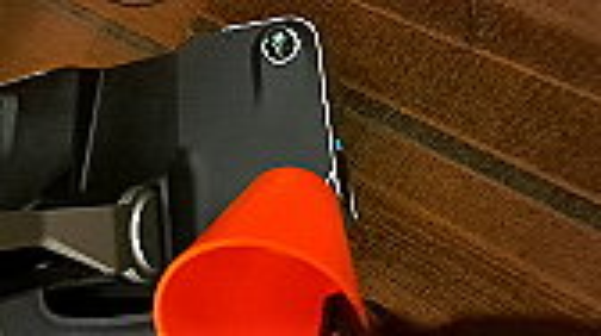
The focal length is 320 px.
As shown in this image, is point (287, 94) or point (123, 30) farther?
point (123, 30)

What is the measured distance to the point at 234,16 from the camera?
31.48 inches

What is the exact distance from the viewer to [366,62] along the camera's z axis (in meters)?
0.724

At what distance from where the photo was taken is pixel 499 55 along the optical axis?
676mm

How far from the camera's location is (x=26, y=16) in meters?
0.932

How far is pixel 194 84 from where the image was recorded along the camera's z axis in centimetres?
50.6

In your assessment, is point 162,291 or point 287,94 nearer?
point 162,291

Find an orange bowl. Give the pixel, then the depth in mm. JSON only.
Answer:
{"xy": [259, 259], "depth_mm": 168}

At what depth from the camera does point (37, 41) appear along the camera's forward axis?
918 mm

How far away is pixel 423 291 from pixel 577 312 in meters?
0.275

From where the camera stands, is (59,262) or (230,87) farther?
(230,87)

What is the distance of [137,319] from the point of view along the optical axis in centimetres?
43.0

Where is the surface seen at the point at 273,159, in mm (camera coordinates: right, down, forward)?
(-36, -12, 449)

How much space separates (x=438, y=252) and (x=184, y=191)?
1.680ft

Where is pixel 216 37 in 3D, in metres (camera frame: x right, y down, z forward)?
(-0.132, -0.207, 0.510)

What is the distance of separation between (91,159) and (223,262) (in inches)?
19.74

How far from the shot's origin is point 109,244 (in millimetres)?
348

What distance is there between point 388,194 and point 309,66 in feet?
1.148
